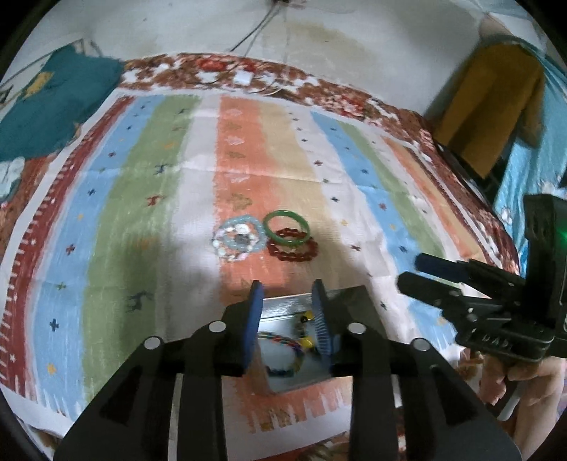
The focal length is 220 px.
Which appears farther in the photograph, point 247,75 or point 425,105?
point 425,105

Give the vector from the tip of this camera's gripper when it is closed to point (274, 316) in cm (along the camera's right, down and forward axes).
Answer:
(-1.5, 6.2, 11.5)

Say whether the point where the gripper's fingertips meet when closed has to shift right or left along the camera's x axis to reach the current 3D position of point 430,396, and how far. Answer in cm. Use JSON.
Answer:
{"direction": "right", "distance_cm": 4.2}

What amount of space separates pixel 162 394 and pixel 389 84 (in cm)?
143.2

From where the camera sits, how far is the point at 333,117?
754mm

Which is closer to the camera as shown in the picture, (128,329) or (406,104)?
(128,329)

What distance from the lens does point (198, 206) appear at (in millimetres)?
317

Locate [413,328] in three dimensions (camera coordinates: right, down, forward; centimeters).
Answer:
(21.3, 15.9, 29.8)

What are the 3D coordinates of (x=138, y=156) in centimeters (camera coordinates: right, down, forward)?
(-29.3, -15.3, 33.7)

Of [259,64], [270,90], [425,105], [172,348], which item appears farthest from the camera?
[425,105]

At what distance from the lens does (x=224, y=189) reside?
1.167 ft

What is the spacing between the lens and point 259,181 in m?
0.397

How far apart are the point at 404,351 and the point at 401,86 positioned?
4.703 feet

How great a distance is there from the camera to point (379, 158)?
0.660 metres

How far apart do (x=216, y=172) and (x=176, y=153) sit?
103mm

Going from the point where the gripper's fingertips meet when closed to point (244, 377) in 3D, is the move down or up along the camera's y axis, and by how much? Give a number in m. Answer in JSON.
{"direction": "down", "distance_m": 0.121}

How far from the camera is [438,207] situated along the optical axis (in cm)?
62.5

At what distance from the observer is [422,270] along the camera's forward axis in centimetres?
18.5

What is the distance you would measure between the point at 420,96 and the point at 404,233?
1197mm

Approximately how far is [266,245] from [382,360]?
0.269 m

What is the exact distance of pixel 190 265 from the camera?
0.258 meters

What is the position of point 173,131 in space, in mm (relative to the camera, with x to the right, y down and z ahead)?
(-263, -236, 413)

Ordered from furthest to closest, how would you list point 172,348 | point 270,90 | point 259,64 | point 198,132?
point 259,64
point 270,90
point 198,132
point 172,348

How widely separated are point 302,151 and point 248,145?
0.139 meters

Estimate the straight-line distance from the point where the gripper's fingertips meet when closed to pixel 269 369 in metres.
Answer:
0.143

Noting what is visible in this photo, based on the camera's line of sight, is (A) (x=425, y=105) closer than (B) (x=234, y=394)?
No

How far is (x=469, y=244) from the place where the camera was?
0.560 m
